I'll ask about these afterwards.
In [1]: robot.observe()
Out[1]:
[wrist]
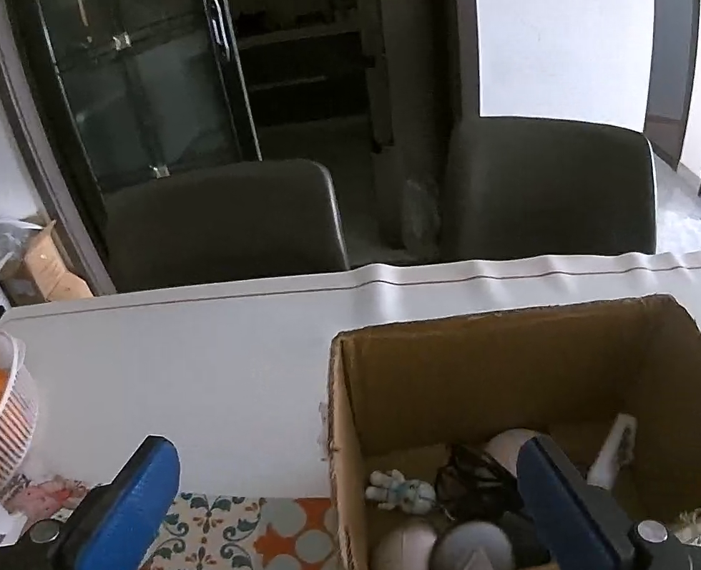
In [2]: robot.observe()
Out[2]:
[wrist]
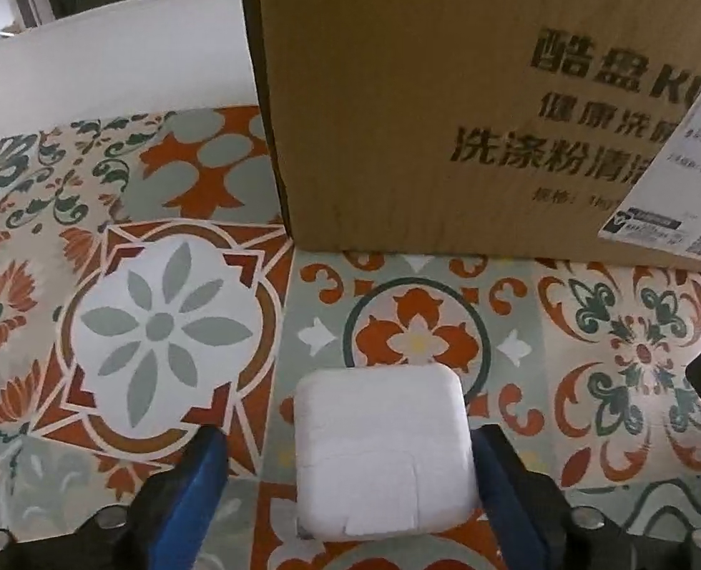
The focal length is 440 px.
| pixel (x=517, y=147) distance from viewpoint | 12.2 cm |
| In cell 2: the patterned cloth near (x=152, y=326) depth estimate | 15.2 cm |
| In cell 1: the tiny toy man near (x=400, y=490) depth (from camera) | 29.2 cm |
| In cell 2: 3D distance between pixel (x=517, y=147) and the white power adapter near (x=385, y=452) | 9.5 cm |
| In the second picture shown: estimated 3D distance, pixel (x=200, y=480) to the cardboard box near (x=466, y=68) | 11.9 cm |
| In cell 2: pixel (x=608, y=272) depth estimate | 16.8 cm |
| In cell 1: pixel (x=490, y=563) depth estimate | 22.0 cm |
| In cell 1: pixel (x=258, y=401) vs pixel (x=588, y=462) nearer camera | pixel (x=588, y=462) |
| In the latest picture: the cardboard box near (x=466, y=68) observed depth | 10.1 cm |
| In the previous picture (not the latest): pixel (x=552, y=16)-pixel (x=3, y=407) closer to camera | pixel (x=3, y=407) |
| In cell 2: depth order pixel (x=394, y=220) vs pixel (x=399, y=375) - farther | pixel (x=394, y=220) |
